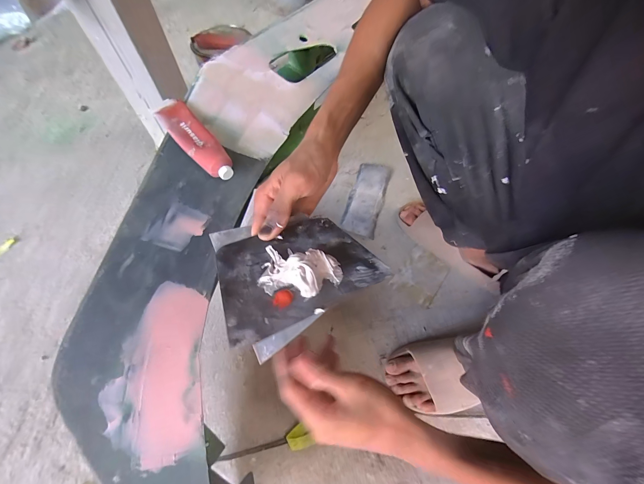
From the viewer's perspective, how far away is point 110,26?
0.52m

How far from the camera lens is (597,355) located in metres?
0.11

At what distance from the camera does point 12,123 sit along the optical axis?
1068 mm

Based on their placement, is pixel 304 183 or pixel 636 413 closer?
pixel 636 413

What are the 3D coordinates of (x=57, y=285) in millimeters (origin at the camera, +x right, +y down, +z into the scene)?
(-615, 100, 648)

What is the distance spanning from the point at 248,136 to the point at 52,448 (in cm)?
64.1

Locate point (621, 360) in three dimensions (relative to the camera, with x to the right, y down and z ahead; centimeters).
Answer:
(11.4, 4.5, 10.6)

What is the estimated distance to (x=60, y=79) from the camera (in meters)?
1.22

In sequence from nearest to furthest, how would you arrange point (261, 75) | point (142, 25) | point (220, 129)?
point (220, 129) < point (261, 75) < point (142, 25)

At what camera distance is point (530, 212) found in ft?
0.91

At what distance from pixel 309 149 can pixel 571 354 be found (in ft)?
0.77

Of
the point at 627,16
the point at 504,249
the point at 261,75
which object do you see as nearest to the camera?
the point at 627,16

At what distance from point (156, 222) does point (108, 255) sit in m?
0.07

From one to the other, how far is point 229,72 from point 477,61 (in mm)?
396

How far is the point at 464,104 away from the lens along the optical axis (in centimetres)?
30.2

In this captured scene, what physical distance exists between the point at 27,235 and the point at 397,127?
984 millimetres

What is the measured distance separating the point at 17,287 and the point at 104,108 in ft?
2.34

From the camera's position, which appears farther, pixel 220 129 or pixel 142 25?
pixel 142 25

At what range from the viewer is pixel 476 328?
56.2 centimetres

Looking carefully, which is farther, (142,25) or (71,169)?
(71,169)

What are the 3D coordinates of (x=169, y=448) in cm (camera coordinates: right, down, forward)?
(-15.9, 21.5, 29.0)

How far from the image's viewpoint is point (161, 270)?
35.0 cm

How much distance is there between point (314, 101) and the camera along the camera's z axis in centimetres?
49.5
